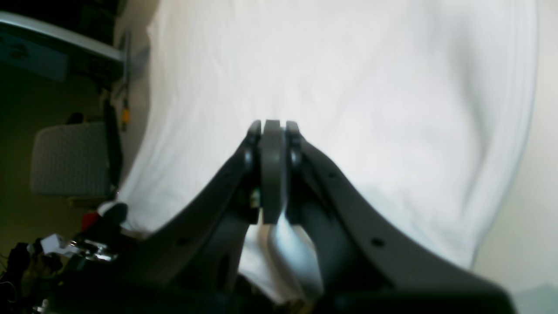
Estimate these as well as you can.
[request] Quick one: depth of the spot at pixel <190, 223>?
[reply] 6.2 centimeters
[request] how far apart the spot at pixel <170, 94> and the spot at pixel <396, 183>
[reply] 47.6 centimeters
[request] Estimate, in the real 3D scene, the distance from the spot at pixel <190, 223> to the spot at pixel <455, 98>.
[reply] 16.4 centimeters
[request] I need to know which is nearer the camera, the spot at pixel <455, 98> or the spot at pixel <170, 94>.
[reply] the spot at pixel <455, 98>
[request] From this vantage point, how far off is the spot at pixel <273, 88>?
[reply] 25.8 centimeters
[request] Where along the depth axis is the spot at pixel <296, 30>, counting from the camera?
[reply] 23.9 centimeters
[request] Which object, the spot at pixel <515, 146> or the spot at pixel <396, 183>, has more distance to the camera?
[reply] the spot at pixel <396, 183>
